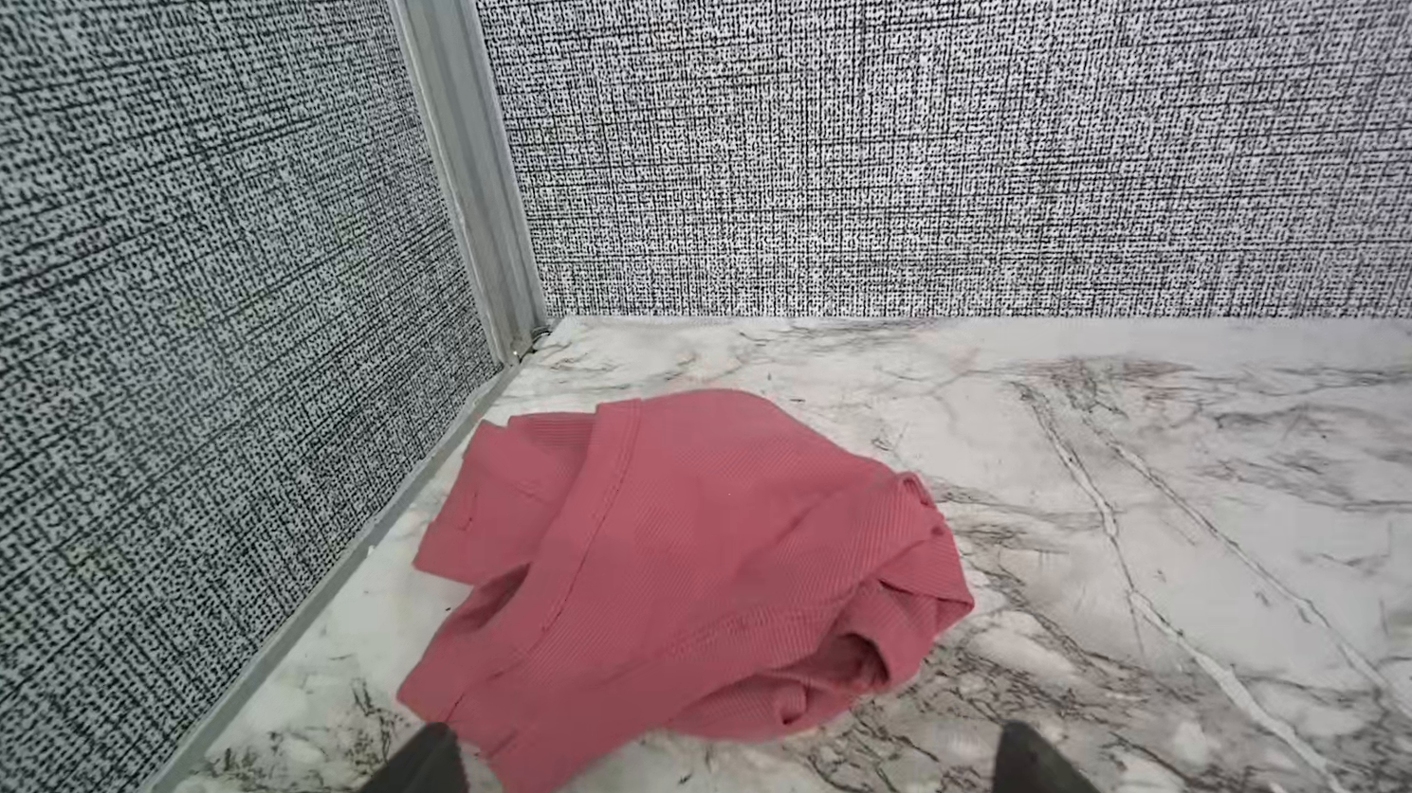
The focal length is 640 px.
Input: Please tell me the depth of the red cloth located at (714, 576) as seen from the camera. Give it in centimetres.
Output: 24.7 centimeters
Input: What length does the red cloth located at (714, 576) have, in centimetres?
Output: 18.7 centimeters
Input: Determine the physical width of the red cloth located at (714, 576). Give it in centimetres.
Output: 13.2 centimeters
